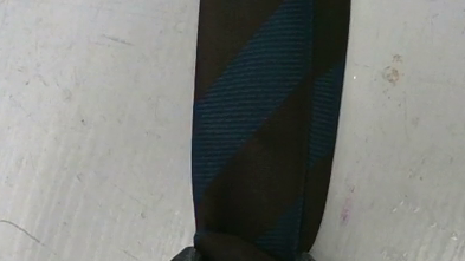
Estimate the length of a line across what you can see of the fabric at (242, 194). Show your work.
True size ≈ 3.9 cm
Endpoints: (193, 192), (325, 200)
Size in pixels = sqrt((325 - 193)^2 + (200 - 192)^2) = 132 px
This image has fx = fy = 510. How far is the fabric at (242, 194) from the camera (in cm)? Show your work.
Depth = focal length * true size / size in pixels = 510 * 3.9 / 132 = 15.1 cm
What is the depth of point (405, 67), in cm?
15.3
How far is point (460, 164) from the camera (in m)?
0.15
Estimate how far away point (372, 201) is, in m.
0.15
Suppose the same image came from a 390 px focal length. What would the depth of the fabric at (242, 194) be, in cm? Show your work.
Depth = focal length * true size / size in pixels = 390 * 3.9 / 132 = 11.5 cm
